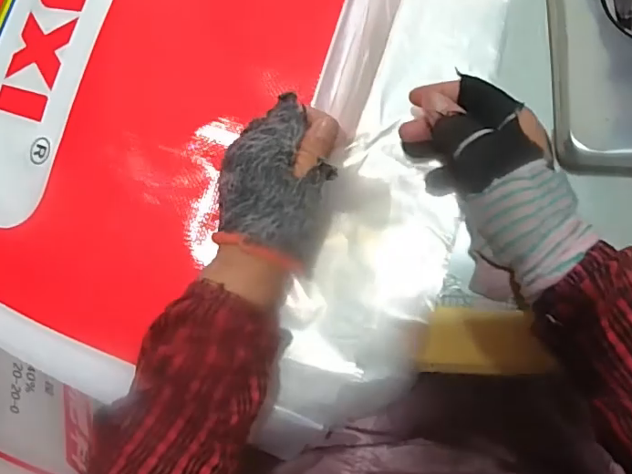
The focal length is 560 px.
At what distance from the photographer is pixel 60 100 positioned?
419 millimetres

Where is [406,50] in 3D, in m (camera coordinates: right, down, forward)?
(0.067, -0.139, 0.399)

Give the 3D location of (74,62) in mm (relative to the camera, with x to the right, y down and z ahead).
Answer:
(-203, -142, 420)

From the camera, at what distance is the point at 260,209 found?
0.34 metres

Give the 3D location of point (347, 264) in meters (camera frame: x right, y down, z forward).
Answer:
(0.023, 0.020, 0.407)

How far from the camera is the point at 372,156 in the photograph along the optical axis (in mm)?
400

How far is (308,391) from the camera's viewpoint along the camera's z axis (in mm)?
403

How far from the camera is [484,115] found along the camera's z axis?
0.33 meters

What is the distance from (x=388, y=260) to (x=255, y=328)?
11.4 cm

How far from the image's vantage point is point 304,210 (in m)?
0.34

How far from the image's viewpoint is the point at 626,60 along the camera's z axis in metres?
0.32

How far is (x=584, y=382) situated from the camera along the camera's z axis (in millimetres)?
289

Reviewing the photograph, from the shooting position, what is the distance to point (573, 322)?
11.29 inches
